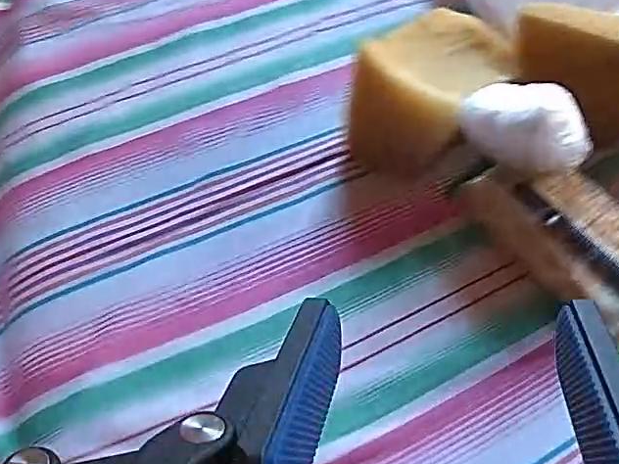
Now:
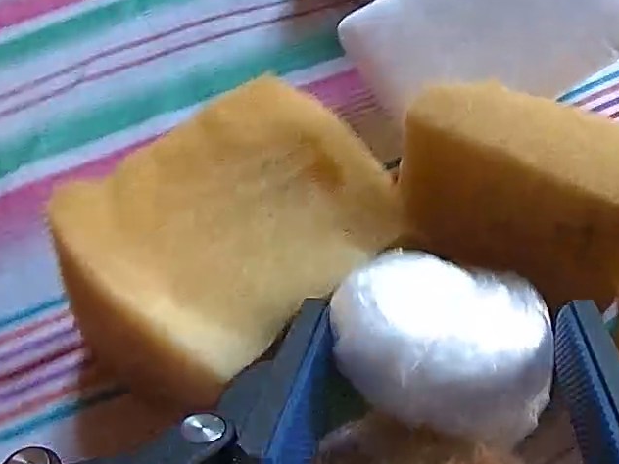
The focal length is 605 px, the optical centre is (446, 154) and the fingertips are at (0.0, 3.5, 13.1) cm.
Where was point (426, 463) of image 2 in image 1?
[540, 180]
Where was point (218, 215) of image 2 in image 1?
[435, 57]
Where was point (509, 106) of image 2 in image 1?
[566, 9]
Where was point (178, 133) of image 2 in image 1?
[408, 28]
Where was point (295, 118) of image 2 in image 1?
[464, 22]
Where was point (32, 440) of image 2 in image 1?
[310, 204]
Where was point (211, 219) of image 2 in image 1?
[432, 58]
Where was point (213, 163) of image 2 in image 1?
[427, 39]
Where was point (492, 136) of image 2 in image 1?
[559, 19]
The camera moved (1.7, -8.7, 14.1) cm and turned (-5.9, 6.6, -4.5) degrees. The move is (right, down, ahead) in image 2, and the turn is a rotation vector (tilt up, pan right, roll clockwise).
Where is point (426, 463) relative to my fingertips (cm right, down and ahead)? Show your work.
In image 1: (540, 180)
Lens distortion: too large to triangulate
Depth ≈ 12.7 cm
Right of the camera ≈ -0.5 cm
Down from the camera ≈ 7.2 cm
From the fingertips = (right, down, depth) − fingertips = (-0.5, 7.2, 12.7) − (0.0, 3.5, 13.1) = (-0.5, 3.7, -0.4) cm
Between the fingers? no
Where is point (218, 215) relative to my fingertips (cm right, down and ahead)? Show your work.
In image 1: (435, 57)
Lens distortion: significant, but it mostly cancels in the depth
With the camera's turn undone = (435, 57) rotated by (5.9, -6.6, 4.5) degrees = (374, -13)
Shift in y = -13 − 215 = -228 px
Pixels from centre = -13 − 154 = -167 px
Depth = (focal length × move down − pixels from centre × move ahead) / shift = (605 × (-8.7) − (-167) × 14.1) / (-228) = (-5263.5 − (-2354.7)) / (-228) = -2908.8 / (-228) = 12.8 cm
Right of the camera ≈ -5.1 cm
Down from the camera ≈ 1.4 cm
From the fingertips = (right, down, depth) − fingertips = (-5.1, 1.4, 12.8) − (0.0, 3.5, 13.1) = (-5.1, -2.1, -0.3) cm
Between the fingers? no
